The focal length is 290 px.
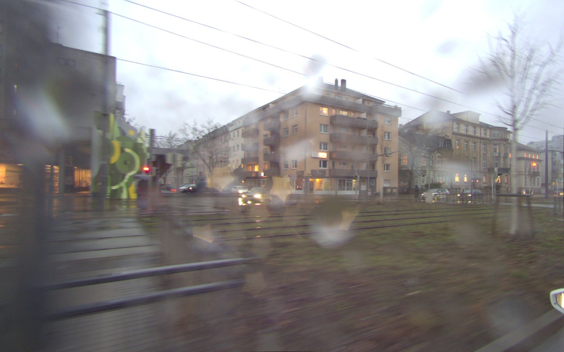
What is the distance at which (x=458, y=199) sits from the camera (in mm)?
24834

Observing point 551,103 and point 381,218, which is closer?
point 551,103

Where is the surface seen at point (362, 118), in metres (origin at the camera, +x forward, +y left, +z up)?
(48.85, -13.24, 9.64)

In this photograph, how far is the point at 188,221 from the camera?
10681 millimetres

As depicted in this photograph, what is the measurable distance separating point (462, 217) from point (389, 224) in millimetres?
5350

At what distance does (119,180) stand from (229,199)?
20.8 meters

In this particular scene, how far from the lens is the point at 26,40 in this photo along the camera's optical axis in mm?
1302

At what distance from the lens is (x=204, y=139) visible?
3716 cm

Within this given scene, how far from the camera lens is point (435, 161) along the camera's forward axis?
60.0 meters

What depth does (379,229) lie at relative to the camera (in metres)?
9.29

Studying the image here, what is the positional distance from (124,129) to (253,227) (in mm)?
25886

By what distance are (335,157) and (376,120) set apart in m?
10.3

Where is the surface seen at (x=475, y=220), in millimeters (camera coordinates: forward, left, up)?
(12354, -8169, -1721)

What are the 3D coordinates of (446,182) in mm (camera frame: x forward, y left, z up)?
(64214, -35933, -1026)

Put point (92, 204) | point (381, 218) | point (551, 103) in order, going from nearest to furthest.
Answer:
1. point (551, 103)
2. point (381, 218)
3. point (92, 204)

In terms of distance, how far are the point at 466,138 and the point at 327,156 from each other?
42908 mm

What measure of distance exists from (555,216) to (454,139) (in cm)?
6068

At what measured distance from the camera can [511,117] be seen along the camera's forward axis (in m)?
7.83

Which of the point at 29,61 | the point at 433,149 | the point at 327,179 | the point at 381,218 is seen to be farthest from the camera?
the point at 433,149

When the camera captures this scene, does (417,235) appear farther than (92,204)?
No

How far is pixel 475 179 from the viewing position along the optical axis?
70.6 m

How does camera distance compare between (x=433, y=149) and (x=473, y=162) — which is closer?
(x=433, y=149)

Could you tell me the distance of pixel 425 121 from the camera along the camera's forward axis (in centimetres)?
6967
